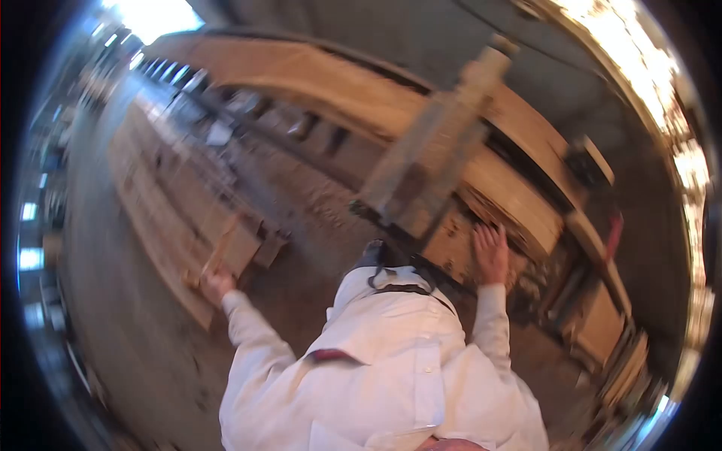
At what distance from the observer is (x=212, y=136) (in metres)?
1.561

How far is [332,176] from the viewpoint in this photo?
0.667m

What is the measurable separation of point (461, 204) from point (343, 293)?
409 mm

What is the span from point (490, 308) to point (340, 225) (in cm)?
120.2

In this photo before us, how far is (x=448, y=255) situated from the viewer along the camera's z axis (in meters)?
0.624

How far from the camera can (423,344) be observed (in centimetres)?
27.7

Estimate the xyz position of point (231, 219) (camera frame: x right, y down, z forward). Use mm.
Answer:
(-822, -103, 1211)

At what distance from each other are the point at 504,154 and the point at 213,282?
978mm

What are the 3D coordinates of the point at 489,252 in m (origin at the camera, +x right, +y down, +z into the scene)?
(0.313, 0.040, 0.536)

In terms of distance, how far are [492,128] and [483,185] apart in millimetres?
179

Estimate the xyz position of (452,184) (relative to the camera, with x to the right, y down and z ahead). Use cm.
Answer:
(21.2, -13.3, 54.3)

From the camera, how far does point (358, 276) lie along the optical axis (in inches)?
25.86

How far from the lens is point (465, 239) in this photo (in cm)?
60.9

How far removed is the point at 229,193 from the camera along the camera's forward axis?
4.284 feet

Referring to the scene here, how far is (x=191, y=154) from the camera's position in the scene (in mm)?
1286

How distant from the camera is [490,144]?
0.539 m
